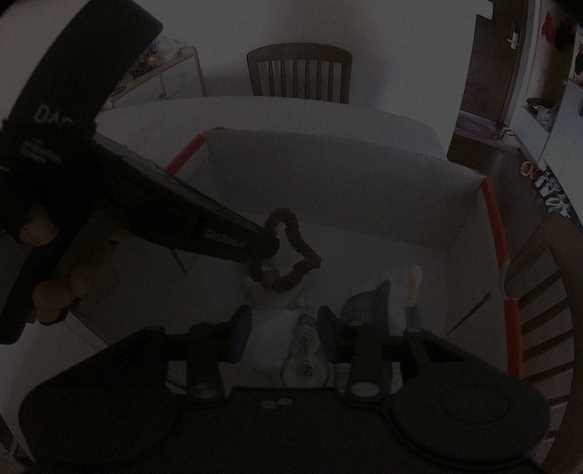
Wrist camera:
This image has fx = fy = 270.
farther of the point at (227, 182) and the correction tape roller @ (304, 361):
point at (227, 182)
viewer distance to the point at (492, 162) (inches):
65
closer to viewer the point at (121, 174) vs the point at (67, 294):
point at (121, 174)
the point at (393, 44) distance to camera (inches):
33
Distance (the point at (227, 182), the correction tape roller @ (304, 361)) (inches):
8
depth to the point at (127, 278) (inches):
7
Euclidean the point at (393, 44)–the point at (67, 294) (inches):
50
